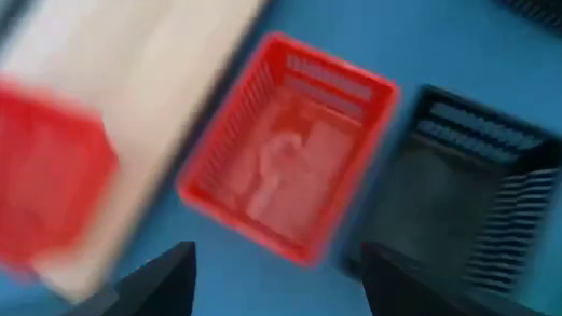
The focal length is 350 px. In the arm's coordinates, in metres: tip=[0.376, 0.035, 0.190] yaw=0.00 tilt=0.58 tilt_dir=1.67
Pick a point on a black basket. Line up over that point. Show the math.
Black basket: at (456, 205)
Spot straight below the gripper: (271, 272)
Gap right in the image ≈ 0.159 m
Gap up in the image ≈ 0.054 m
Image right, in the arm's axes = (cos(yaw), sin(yaw)) = (cos(0.00), sin(0.00)) = (1.000, 0.000)
Image up, in the arm's axes = (-sin(yaw), cos(yaw)) = (0.000, 1.000)
Move = gap right * image right + gap up * image up = 0.159 * (1.000, 0.000) + 0.054 * (0.000, 1.000) = (0.159, 0.054) m
Goal = tip + move = (0.376, 0.035) + (0.159, 0.054) = (0.535, 0.089) m
Length of the move = sqrt(0.159^2 + 0.054^2) = 0.168 m
Lined up already (within 0.02 m)? 0.168 >= 0.02, so no
